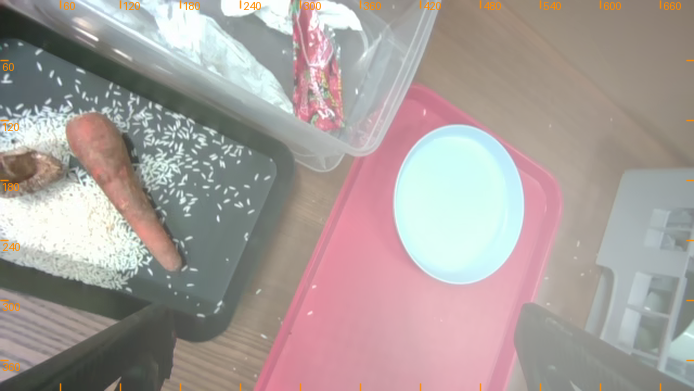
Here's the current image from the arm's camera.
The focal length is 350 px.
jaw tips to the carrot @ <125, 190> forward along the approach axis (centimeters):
19
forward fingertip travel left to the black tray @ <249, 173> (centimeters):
25
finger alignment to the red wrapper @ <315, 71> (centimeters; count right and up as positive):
-3, 3
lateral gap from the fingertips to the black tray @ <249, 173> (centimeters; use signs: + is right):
-10
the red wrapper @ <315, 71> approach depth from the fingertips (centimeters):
30
